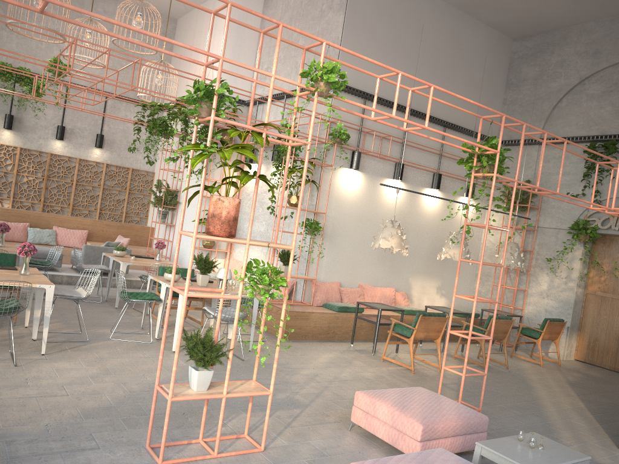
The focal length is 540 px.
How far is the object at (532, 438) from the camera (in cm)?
441.0
